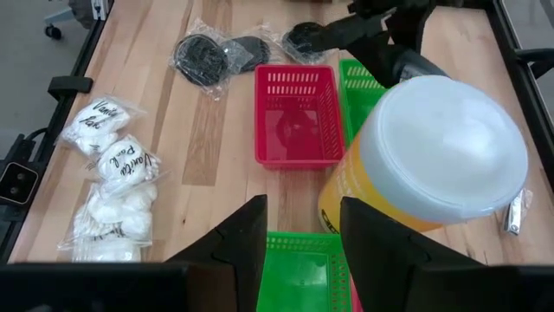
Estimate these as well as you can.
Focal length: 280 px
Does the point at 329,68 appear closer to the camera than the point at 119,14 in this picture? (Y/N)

Y

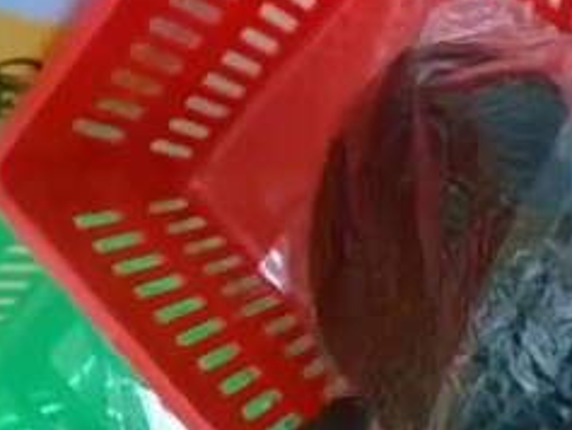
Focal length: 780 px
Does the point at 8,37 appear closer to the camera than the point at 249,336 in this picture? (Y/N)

Y

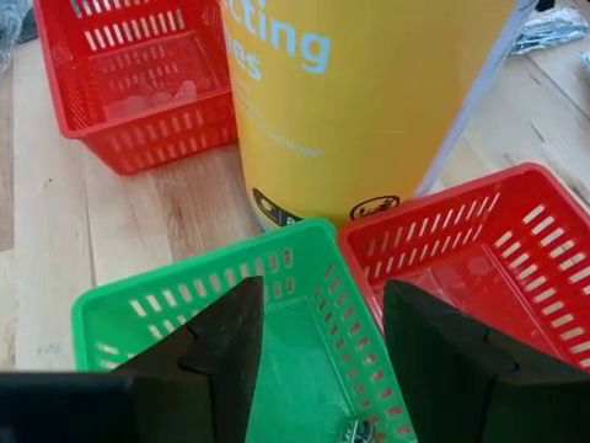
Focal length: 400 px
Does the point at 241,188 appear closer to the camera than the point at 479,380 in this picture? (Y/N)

N

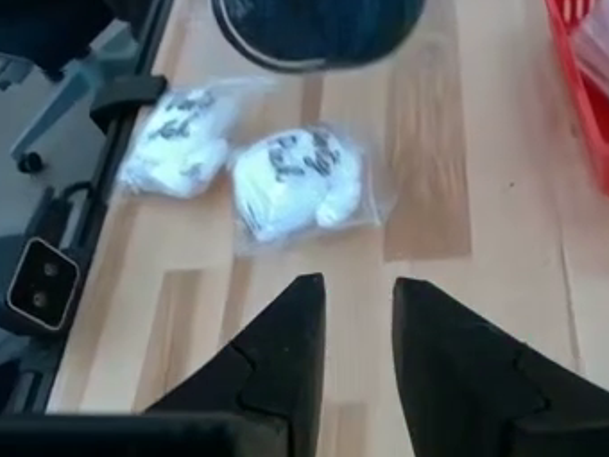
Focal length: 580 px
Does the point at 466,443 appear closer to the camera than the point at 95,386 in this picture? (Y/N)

Y

